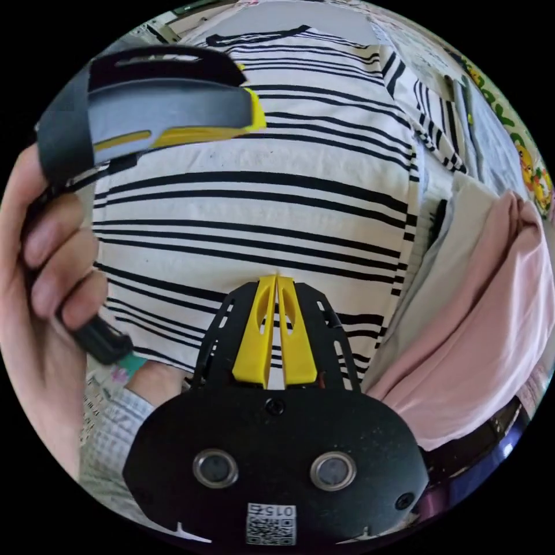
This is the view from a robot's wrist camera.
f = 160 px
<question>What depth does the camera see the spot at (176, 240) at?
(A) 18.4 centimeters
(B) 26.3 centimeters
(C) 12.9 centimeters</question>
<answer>C</answer>
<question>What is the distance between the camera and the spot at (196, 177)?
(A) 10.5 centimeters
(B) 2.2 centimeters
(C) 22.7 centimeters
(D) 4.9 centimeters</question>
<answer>A</answer>
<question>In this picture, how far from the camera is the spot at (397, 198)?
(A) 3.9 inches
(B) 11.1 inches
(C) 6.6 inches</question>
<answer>A</answer>
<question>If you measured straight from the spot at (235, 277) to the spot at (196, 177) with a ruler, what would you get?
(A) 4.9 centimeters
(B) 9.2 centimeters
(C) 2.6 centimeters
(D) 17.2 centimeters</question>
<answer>B</answer>
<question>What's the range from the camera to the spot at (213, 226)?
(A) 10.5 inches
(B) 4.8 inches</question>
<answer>B</answer>
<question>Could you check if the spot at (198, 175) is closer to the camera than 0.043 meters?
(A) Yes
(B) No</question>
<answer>B</answer>
